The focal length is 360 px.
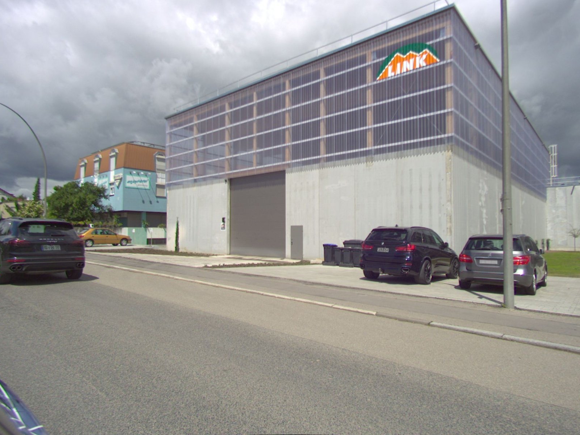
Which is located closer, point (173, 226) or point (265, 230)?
point (265, 230)

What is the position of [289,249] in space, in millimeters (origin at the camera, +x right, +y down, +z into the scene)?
(-62, 2084, 24418)

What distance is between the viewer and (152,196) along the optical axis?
1735 inches

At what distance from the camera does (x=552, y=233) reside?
45.8m

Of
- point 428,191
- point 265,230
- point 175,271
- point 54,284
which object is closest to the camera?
point 54,284

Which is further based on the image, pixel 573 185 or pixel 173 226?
pixel 573 185

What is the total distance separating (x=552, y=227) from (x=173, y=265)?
49.5m

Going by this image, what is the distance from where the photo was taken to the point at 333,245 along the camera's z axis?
18256 mm

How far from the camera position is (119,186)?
41.9 meters

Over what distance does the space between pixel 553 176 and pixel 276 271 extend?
52317mm

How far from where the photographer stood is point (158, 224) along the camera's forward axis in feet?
157

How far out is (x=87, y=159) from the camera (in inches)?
1959

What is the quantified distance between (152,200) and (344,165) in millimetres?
30052

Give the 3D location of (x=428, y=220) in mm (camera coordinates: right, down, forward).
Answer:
(7031, 132, 18307)

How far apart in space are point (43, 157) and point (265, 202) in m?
16.7

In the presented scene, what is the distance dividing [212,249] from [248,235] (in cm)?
417

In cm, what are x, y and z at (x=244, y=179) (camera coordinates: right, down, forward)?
(-354, -282, 2810)

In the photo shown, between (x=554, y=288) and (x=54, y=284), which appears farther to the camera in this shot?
(x=554, y=288)

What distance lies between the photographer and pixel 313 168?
23.2 metres

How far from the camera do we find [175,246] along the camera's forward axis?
33.6 meters

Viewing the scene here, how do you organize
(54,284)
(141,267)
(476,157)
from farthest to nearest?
1. (476,157)
2. (141,267)
3. (54,284)

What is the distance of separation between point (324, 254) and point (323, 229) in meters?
4.32

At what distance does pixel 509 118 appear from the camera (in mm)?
7083
